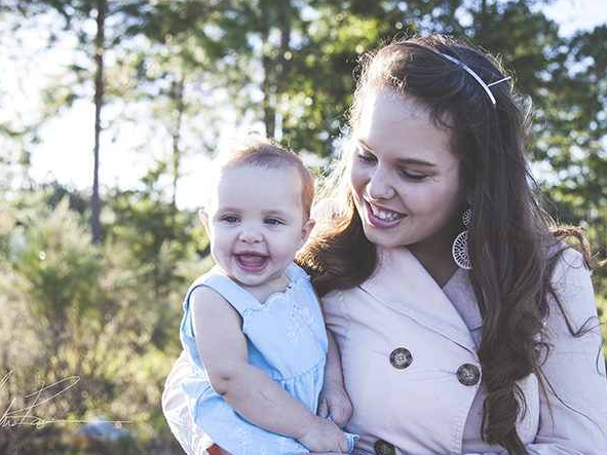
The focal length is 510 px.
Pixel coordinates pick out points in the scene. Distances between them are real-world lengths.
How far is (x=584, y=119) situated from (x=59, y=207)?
248 inches

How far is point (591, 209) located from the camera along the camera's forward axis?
6.31 m

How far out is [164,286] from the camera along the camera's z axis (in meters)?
8.33

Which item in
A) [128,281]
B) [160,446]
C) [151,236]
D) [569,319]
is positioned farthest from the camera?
[151,236]

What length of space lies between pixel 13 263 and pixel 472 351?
5.36 meters

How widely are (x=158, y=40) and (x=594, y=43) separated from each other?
683 centimetres

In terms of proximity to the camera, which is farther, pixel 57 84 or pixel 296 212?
pixel 57 84

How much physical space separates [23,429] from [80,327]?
1158mm

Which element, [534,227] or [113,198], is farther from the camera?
[113,198]

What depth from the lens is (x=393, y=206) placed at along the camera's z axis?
1655 mm

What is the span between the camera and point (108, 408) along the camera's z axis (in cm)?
527

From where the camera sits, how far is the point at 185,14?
9058 mm

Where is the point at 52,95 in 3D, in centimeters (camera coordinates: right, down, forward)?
(-468, -247, 931)

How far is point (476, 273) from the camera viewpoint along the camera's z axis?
1.71 metres

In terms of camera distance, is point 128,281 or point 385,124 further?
point 128,281

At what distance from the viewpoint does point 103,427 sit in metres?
4.98

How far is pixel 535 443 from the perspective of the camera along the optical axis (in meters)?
1.58

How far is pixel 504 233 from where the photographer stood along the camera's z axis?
1.71m

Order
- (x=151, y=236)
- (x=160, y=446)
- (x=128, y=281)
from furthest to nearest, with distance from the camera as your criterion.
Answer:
(x=151, y=236) → (x=128, y=281) → (x=160, y=446)

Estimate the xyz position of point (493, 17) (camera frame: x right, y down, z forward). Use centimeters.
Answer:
(205, -226, 552)

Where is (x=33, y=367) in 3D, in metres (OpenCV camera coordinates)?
(-2.42, 1.25, 4.49)

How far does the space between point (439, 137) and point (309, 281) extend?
68 centimetres

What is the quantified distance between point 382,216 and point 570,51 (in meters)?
5.50
